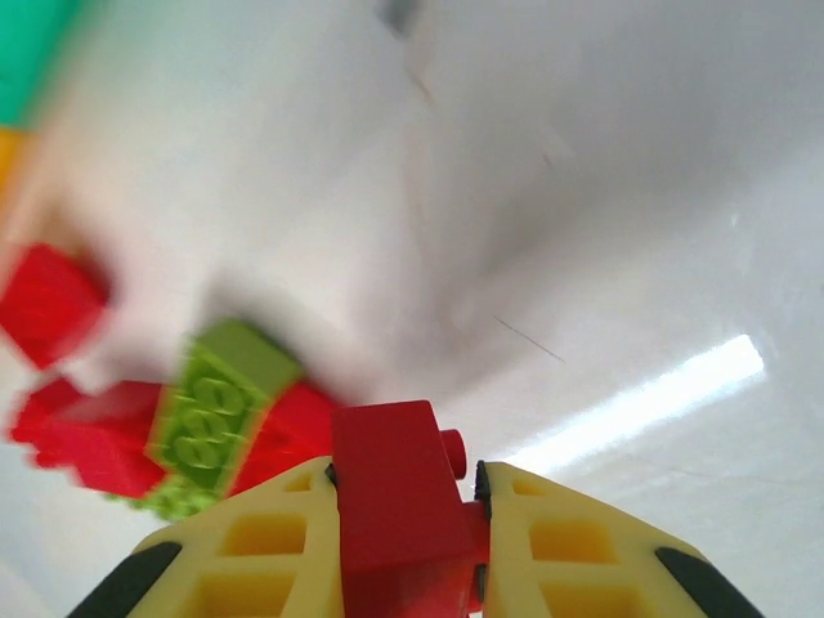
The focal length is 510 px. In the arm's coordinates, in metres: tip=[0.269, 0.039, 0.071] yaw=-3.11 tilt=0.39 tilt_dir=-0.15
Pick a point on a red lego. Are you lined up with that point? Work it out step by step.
Red lego: pixel (393, 496)
Going straight down, the gripper lands at: (492, 354)
Error right in the image: about 0.001 m
Error up in the image: about 0.012 m (as if seen from straight overhead; perspective puts the point's pixel below the landing spot)
Image right, in the arm's axes = (cos(yaw), sin(yaw)) = (cos(-3.11), sin(-3.11)) = (-1.000, -0.032)
Image up, in the arm's axes = (-sin(yaw), cos(yaw)) = (0.032, -1.000)
Move = error right * image right + error up * image up = 0.001 * (-1.000, -0.032) + 0.012 * (0.032, -1.000) = (-0.001, -0.012) m
Target = tip + move = (0.269, 0.039) + (-0.001, -0.012) = (0.268, 0.027) m
Distance to move = sqrt((-0.001)^2 + (-0.012)^2) = 0.012 m
Lined up (within 0.02 m)? 0.012 < 0.02, so yes
